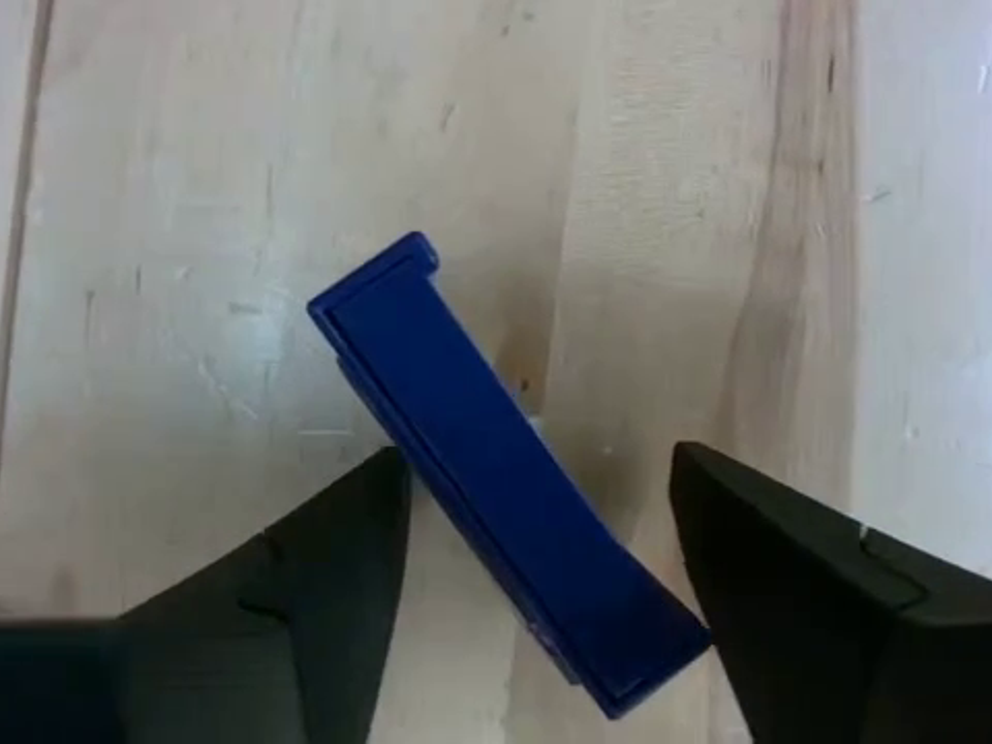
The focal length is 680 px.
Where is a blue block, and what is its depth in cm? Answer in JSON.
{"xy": [616, 631], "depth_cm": 8.7}
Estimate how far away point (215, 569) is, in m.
0.07
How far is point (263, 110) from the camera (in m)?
0.11
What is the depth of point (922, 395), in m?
0.12
